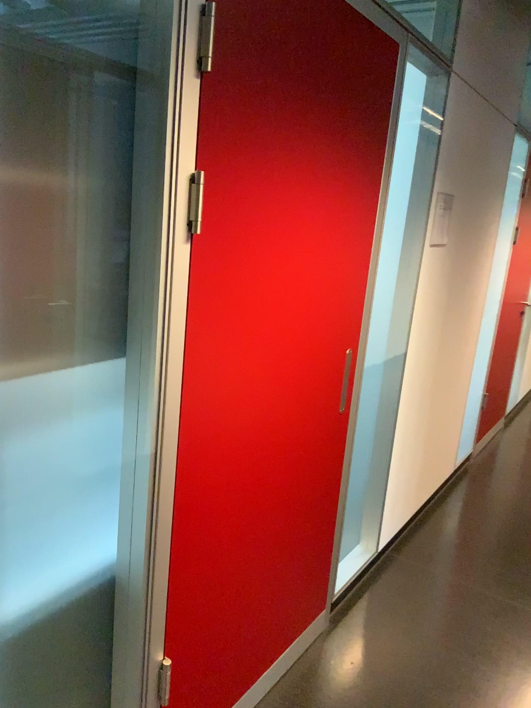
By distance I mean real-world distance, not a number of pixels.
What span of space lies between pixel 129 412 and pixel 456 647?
5.77 ft

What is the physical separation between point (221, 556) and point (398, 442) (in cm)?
131

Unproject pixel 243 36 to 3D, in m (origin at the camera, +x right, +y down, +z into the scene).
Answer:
(-0.04, -0.64, 1.21)

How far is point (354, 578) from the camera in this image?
2.61 metres

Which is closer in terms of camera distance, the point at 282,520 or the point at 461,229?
the point at 282,520

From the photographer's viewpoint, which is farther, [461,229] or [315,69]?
[461,229]

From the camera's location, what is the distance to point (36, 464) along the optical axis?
111 centimetres

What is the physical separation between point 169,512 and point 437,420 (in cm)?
223

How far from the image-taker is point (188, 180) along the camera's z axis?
1.16 m

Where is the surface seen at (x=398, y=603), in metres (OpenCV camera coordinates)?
(0.57, 1.08, 2.49)

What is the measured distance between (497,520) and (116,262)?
2.90 m

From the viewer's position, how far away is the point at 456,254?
2867 millimetres

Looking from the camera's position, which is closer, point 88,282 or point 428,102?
point 88,282

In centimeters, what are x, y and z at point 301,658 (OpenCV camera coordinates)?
(13, 113, 213)

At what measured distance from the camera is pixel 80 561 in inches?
49.5

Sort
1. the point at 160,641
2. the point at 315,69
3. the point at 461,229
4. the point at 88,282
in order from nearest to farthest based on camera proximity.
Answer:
the point at 88,282 → the point at 160,641 → the point at 315,69 → the point at 461,229

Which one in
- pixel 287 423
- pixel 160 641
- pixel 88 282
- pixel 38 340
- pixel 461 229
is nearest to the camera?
pixel 38 340

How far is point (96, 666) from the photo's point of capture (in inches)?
54.0

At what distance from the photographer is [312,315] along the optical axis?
1726 millimetres

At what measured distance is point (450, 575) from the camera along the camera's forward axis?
273 cm

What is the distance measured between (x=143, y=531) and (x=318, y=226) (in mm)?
919

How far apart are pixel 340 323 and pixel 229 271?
2.14 ft

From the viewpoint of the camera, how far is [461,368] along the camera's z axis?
3428 mm
